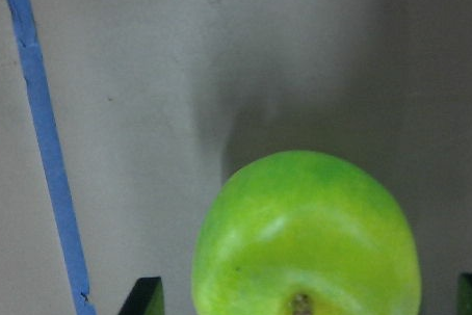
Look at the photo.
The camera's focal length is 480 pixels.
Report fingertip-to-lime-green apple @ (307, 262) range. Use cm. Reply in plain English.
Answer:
The lime-green apple @ (307, 262) is 1.2 cm away.
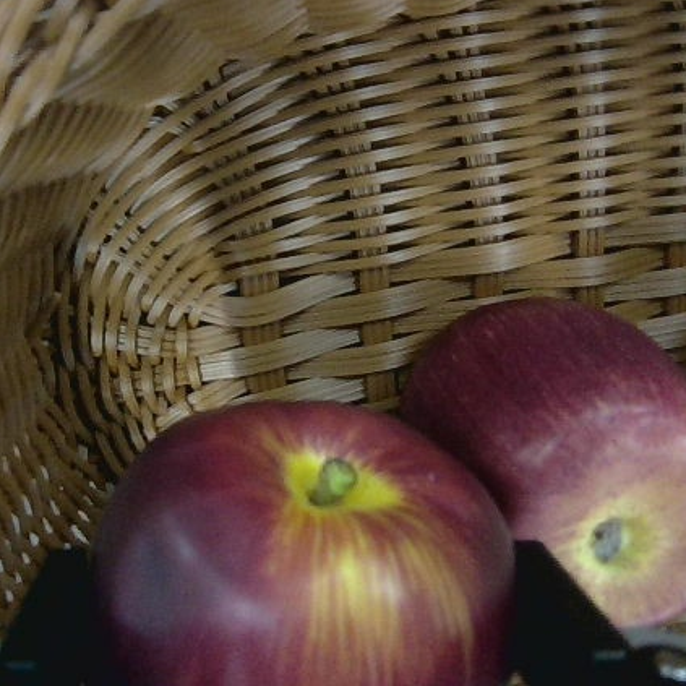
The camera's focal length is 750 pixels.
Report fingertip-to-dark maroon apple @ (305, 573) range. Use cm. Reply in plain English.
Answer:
The dark maroon apple @ (305, 573) is 4.7 cm away.
